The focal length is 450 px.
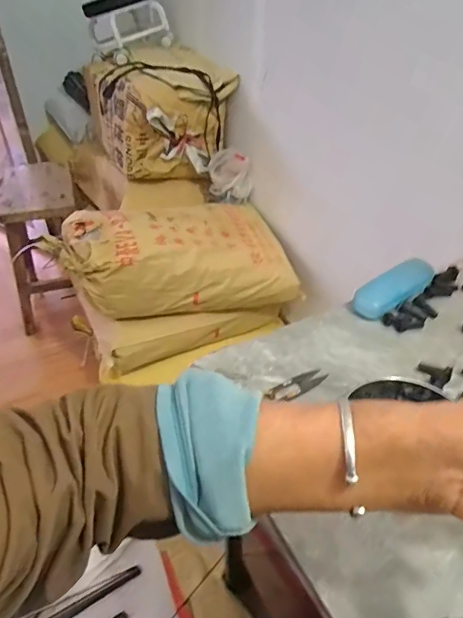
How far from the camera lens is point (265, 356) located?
579mm

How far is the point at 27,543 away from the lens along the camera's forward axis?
21.2cm

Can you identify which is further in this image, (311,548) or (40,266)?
(40,266)

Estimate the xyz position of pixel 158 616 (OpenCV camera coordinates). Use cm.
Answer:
(-16.7, 70.1, 103.6)

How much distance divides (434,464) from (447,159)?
842mm

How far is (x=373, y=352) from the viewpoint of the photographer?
59.7 centimetres

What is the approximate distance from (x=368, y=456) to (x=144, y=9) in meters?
2.142

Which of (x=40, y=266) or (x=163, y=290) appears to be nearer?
(x=163, y=290)

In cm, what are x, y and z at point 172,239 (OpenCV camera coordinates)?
(-16.8, -19.8, 128.7)

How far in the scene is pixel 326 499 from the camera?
0.763 feet

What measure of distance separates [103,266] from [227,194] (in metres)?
0.613

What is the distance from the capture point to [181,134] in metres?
1.519

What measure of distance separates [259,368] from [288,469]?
0.334 metres

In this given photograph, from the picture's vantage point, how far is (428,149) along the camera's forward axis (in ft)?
2.945

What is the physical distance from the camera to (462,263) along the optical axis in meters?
0.753

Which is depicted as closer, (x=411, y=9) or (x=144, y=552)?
(x=411, y=9)

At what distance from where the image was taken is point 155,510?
0.244m

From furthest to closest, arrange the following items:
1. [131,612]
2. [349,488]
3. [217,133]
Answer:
[217,133], [131,612], [349,488]

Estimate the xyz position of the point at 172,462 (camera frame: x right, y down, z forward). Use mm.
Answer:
(-32, 82, 242)

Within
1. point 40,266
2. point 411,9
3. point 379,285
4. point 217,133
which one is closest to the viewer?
point 379,285

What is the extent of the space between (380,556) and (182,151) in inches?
56.25

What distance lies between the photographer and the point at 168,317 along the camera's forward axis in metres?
1.322

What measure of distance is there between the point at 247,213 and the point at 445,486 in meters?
1.356
